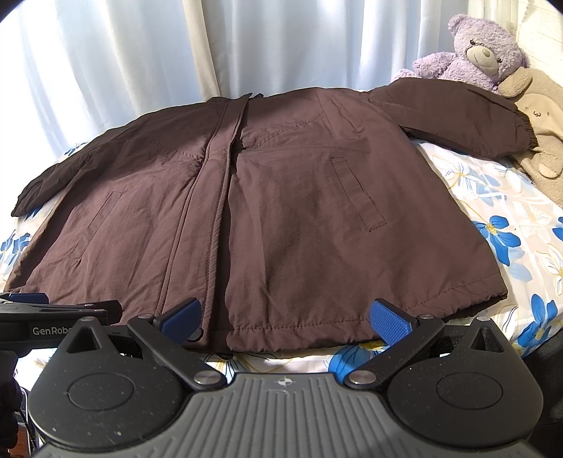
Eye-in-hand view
**Question:** Give me the range from the camera to the spot at pixel x=106, y=179. In centimeters, please. Just the number.
**Answer:** 26.8

**Question:** At what distance from the camera does the spot at pixel x=328, y=35 appear? In centimeters, please. Just the number.
**Answer:** 48.4

**Question:** Please determine how far apart the spot at pixel x=156, y=256 and the spot at pixel x=328, y=35 are. In centimeters, please. Just the number.
**Answer:** 62.3

**Question:** Report the point-to-point distance between the spot at pixel x=106, y=179 and the spot at pixel x=174, y=77. In centimeters, please. Just the number.
**Answer:** 36.7

**Question:** Distance of the spot at pixel x=340, y=71 from the lens? In centimeters, please. Just the number.
**Answer:** 54.6

**Question:** The spot at pixel x=156, y=256 is how far from the camera? In centimeters, please. Just the number.
**Answer:** 21.3

